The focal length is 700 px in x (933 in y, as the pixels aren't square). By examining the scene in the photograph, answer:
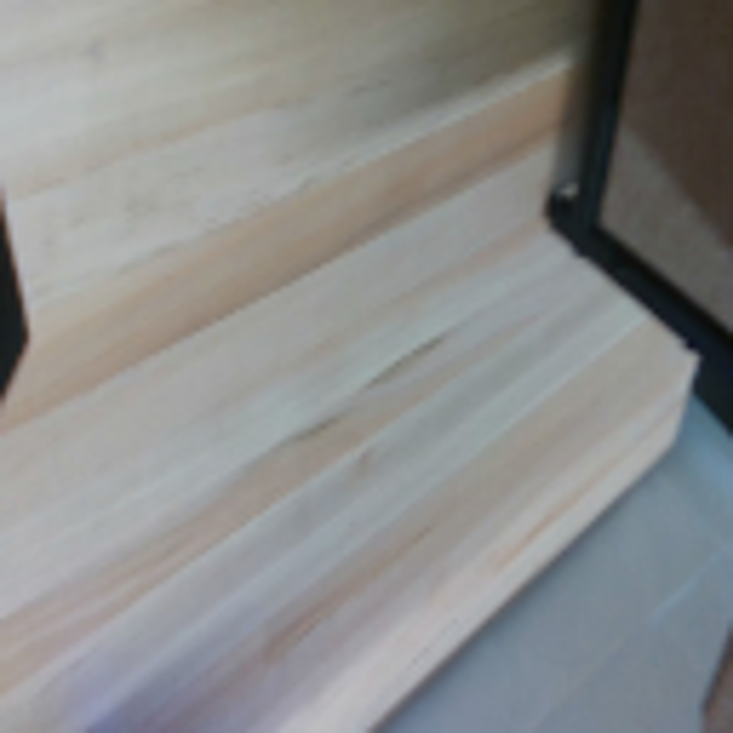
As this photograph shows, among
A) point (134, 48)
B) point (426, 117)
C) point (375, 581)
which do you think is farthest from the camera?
point (375, 581)

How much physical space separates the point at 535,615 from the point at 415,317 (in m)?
0.374

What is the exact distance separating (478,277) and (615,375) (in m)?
0.249

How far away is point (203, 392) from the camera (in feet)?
1.159

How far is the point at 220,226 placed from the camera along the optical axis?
322mm

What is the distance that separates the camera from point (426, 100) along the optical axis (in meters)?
0.372

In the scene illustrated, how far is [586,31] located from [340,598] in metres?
0.323

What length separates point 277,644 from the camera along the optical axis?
476 millimetres

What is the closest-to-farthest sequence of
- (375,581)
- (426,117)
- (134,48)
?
(134,48), (426,117), (375,581)

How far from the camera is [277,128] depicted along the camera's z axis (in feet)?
1.057

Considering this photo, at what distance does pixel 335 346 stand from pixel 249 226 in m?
0.088

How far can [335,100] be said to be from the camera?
13.22 inches

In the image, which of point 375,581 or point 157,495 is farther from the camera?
point 375,581

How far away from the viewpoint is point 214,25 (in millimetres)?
286

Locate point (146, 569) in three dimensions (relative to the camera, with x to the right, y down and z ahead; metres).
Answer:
(-0.117, 0.081, 0.376)

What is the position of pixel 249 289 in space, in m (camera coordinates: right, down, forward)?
(-0.058, -0.028, 0.346)

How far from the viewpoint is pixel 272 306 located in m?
0.360

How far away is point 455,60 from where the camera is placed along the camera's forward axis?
37.4cm

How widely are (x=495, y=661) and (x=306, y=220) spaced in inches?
17.83

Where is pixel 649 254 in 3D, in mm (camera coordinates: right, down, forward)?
(175, -51, 442)

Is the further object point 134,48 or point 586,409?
point 586,409

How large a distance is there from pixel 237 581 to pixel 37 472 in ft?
0.476
